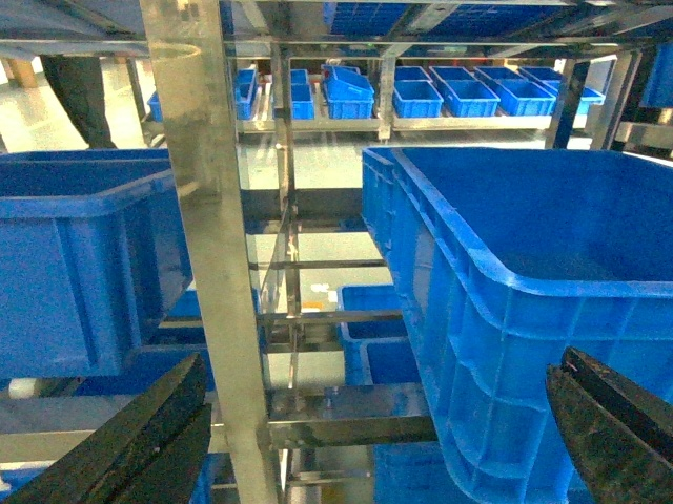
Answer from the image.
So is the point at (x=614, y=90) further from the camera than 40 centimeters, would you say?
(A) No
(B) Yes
(B)

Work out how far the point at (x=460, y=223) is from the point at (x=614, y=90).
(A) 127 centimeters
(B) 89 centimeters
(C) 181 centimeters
(B)

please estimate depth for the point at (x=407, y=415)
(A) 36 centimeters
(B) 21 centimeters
(A)

